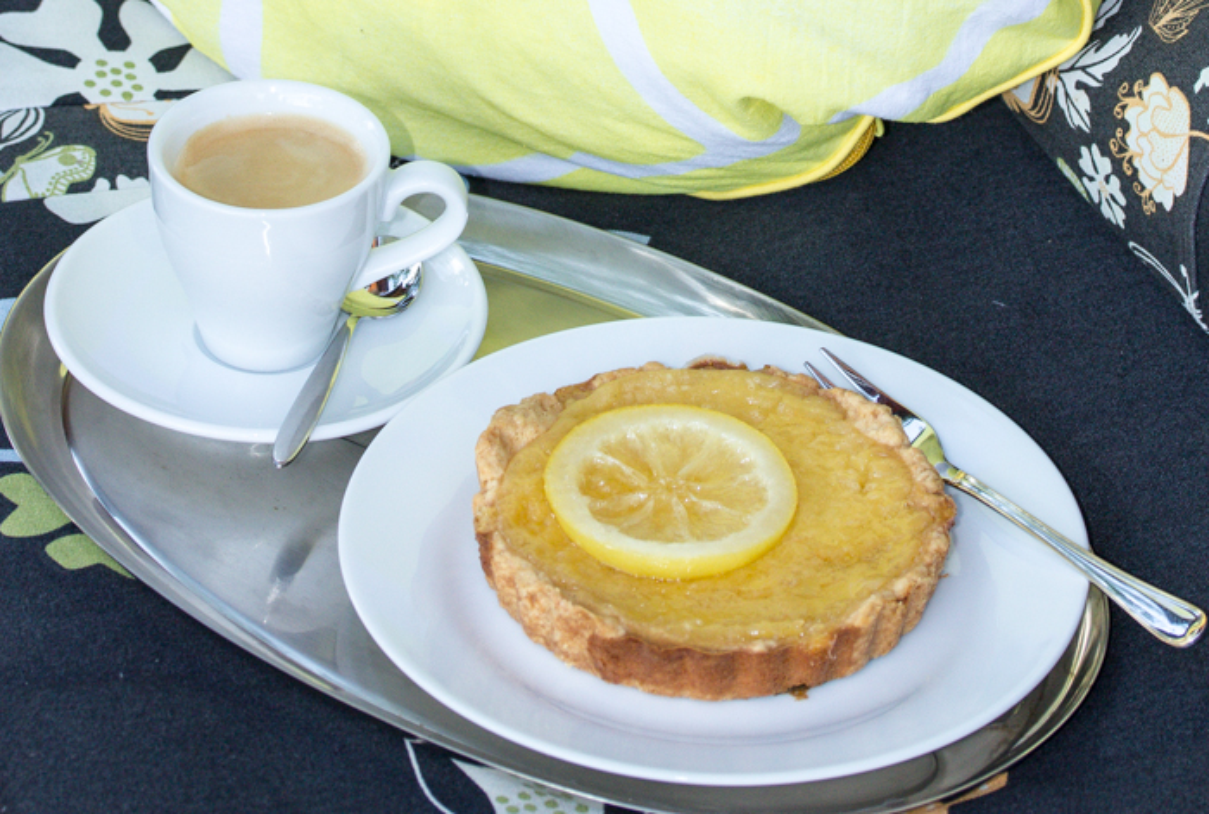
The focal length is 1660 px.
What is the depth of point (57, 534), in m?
0.46
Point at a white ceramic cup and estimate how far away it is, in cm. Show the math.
Location: (289, 249)
Edge pixels: (175, 270), (451, 170)
Apparent size = √((451 - 175)² + (270 - 170)²) = 294 px
Actual size ≈ 8.7 cm
Depth = focal length · actual size / apparent size = 1660 · 8.7 / 294 = 49.1 cm
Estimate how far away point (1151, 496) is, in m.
0.50
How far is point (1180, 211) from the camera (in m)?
0.53
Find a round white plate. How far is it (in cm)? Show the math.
Location: (702, 738)
Edge pixels: (339, 546), (1080, 614)
Apparent size = √((1080 - 339)² + (614 - 546)²) = 744 px
Actual size ≈ 19.3 cm
Depth = focal length · actual size / apparent size = 1660 · 19.3 / 744 = 43.1 cm
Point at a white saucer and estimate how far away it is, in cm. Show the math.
Location: (209, 394)
Edge pixels: (47, 325), (472, 356)
Apparent size = √((472 - 47)² + (356 - 325)²) = 426 px
Actual size ≈ 13.1 cm
Depth = focal length · actual size / apparent size = 1660 · 13.1 / 426 = 51.0 cm
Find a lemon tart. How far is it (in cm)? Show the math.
Location: (702, 507)
Edge pixels: (474, 507), (947, 548)
Apparent size = √((947 - 474)² + (548 - 507)²) = 475 px
Actual size ≈ 12.4 cm
Depth = focal length · actual size / apparent size = 1660 · 12.4 / 475 = 43.3 cm
